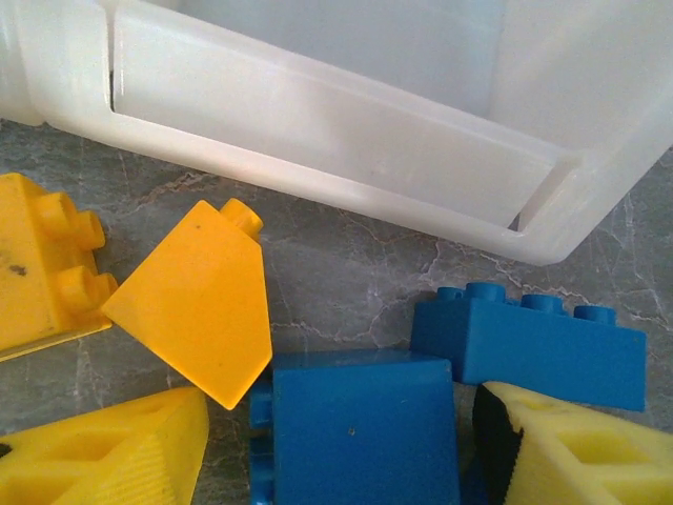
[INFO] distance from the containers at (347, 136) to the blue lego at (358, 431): 6.0 centimetres
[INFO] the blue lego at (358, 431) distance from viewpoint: 8.3 centimetres
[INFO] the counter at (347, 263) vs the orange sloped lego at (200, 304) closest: the orange sloped lego
